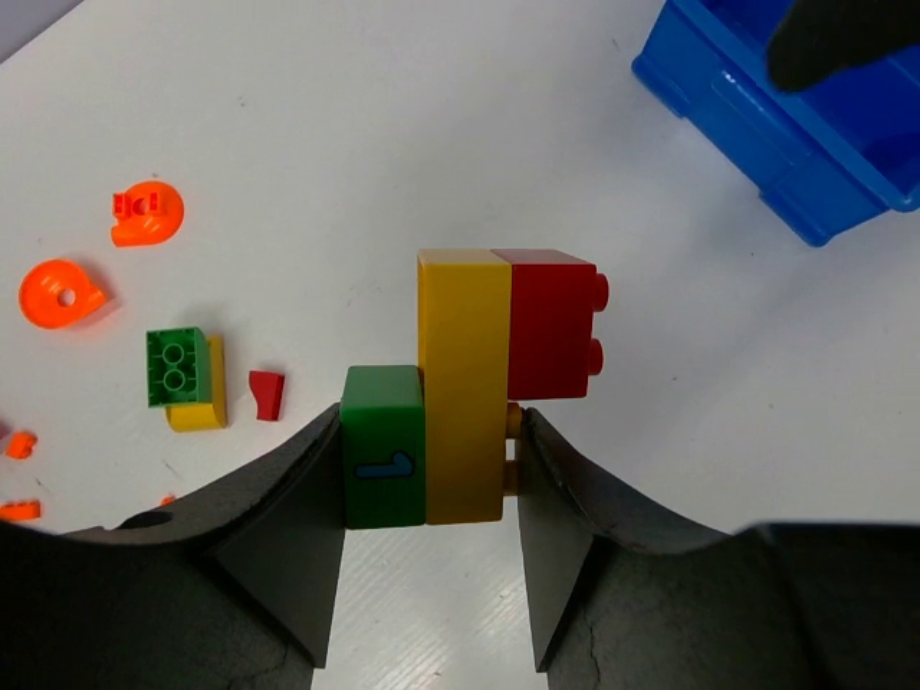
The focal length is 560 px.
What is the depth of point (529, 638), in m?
0.361
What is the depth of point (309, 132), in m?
0.405
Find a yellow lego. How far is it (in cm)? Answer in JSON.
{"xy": [199, 416], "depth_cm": 35.9}
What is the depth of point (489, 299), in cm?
12.2
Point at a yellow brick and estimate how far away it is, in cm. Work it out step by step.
Position in the image: (465, 283)
Edge pixels: (424, 387), (506, 387)
Size in pixels = 506 − 424 = 82 px
Real size ≈ 1.9 cm
Distance = focal length × real size ÷ size in pixels = 560 × 1.9 ÷ 82 = 13.0 cm
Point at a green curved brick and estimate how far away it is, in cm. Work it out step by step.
Position in the image: (177, 351)
Edge pixels: (176, 330), (180, 403)
Size in pixels = √((180 − 176)² + (403 − 330)²) = 73 px
Real size ≈ 4.6 cm
Distance = focal length × real size ÷ size in pixels = 560 × 4.6 ÷ 73 = 35.3 cm
